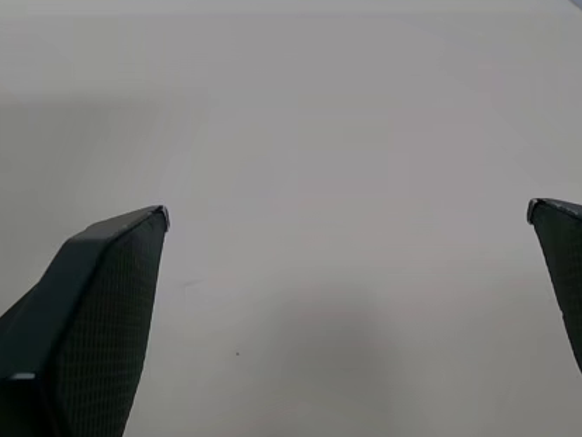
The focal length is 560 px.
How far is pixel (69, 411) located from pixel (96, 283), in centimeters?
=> 1.5 cm
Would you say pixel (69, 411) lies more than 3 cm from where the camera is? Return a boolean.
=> true
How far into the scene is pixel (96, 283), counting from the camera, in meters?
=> 0.070 m
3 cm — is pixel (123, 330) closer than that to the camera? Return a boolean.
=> false
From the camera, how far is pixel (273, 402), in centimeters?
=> 16.8 cm
